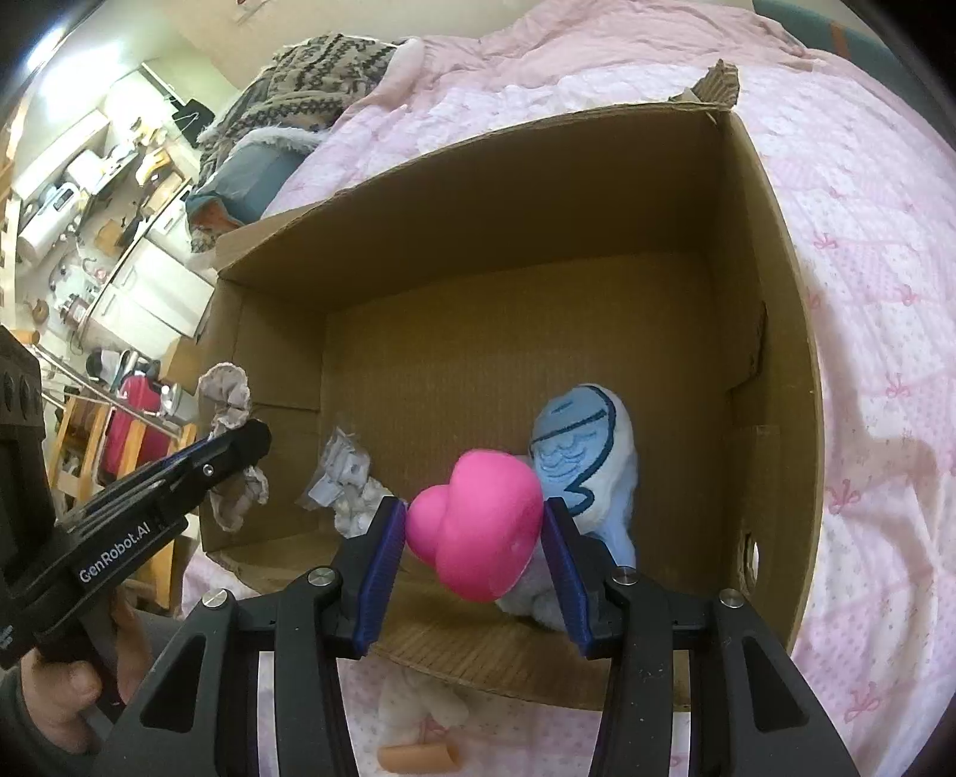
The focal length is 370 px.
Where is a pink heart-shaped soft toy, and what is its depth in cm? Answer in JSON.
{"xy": [478, 526], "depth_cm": 9.3}
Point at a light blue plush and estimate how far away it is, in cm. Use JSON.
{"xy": [584, 443], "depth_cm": 12.9}
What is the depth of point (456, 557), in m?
0.093
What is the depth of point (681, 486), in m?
0.156
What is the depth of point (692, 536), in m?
0.149
